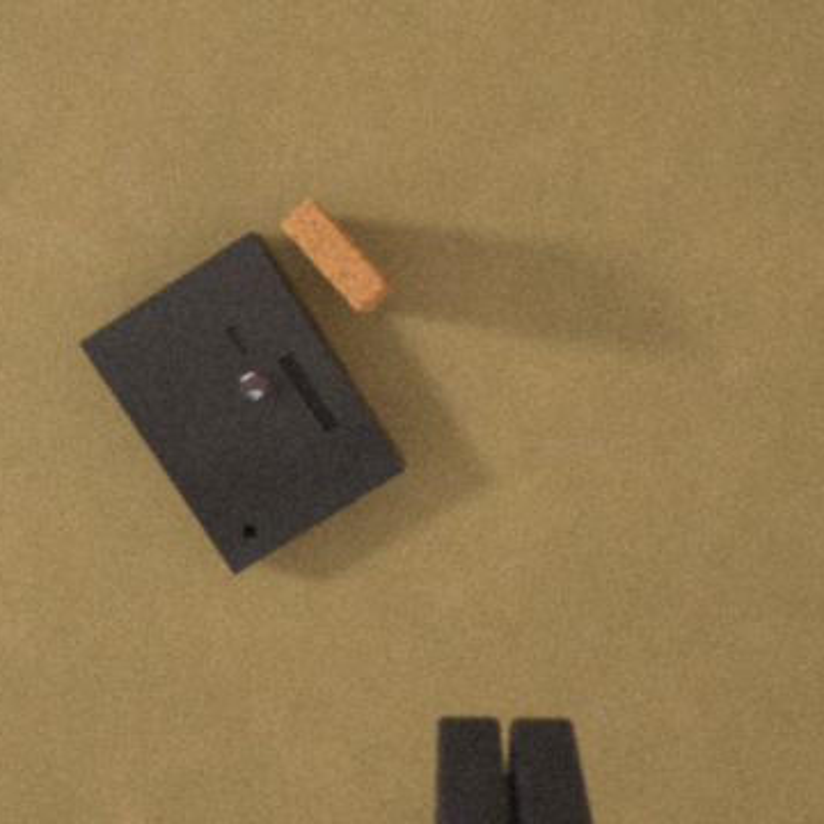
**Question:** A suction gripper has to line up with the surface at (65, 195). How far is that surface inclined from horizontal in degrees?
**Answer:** 0

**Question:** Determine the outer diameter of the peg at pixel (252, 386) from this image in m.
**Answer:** 0.01

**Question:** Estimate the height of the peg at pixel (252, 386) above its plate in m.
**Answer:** 0.01

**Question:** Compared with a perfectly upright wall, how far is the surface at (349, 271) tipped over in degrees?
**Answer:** 90

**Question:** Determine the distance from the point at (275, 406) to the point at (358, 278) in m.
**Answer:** 0.08

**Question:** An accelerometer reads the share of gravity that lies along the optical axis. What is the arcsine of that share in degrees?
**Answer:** 83

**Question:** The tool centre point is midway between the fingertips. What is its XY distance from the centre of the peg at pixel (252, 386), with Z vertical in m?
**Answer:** 0.09

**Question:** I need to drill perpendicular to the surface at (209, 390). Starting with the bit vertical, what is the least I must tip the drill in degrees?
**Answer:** 0

